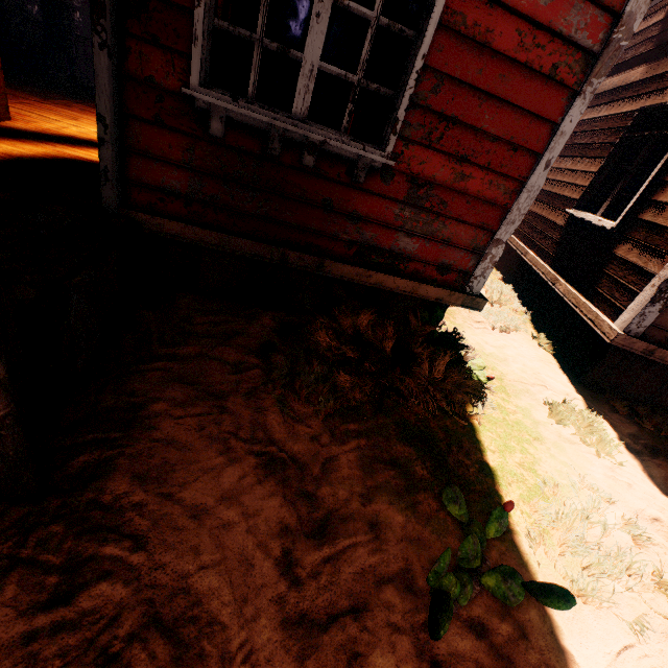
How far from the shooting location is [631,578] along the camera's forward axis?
6.51ft

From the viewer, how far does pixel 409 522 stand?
1853 millimetres

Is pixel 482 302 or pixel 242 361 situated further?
pixel 482 302

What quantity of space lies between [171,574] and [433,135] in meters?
3.07

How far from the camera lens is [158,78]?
83.5 inches

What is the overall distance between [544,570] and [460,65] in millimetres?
3182

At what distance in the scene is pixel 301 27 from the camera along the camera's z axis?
7969 millimetres

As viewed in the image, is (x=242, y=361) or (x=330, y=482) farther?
(x=242, y=361)

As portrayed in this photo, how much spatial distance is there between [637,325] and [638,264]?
734 millimetres

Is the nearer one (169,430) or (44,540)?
(44,540)

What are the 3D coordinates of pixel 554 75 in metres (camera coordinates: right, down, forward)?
(1.56, -1.83, 2.37)

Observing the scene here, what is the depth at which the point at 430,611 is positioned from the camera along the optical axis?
126 centimetres

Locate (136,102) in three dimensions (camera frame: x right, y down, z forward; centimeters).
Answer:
(-129, -151, 218)

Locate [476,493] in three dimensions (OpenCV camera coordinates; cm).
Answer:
(92, 103, 217)

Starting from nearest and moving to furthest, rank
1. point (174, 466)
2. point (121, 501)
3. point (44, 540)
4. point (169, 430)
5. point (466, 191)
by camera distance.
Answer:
1. point (44, 540)
2. point (121, 501)
3. point (174, 466)
4. point (169, 430)
5. point (466, 191)

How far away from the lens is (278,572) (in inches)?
58.4

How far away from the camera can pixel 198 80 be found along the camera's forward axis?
2.12m

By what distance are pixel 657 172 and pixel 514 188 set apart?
8.58 ft

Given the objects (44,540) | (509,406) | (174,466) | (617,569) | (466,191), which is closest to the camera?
(44,540)

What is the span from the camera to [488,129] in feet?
8.24

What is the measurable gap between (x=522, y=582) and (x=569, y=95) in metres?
3.17

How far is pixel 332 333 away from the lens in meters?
2.76

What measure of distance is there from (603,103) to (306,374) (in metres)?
7.35
